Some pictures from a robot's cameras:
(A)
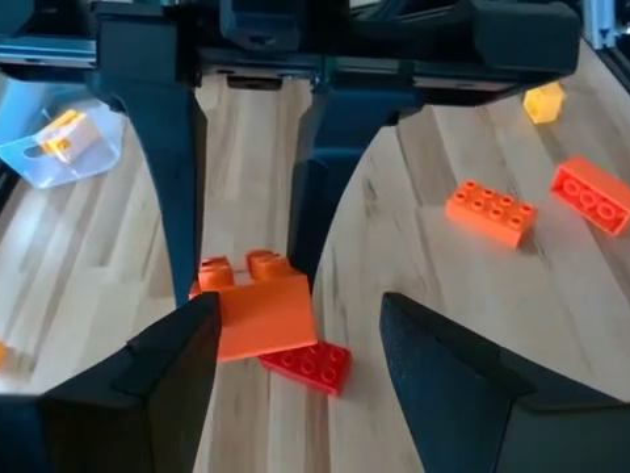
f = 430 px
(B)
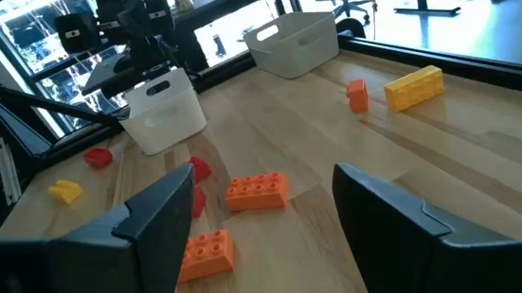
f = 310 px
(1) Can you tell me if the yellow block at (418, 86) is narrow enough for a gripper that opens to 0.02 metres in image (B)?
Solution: Nope.
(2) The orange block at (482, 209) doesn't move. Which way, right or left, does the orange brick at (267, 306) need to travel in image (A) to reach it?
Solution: right
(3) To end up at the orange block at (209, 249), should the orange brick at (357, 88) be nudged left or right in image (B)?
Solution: left
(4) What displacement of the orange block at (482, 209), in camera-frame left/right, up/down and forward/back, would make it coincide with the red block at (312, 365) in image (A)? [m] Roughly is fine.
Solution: 0.15 left, 0.12 down and 0.05 back
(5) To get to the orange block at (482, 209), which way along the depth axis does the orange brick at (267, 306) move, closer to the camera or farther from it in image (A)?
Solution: farther
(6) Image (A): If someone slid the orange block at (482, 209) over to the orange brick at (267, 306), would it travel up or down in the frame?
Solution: down
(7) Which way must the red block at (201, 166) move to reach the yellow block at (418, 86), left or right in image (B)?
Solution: right
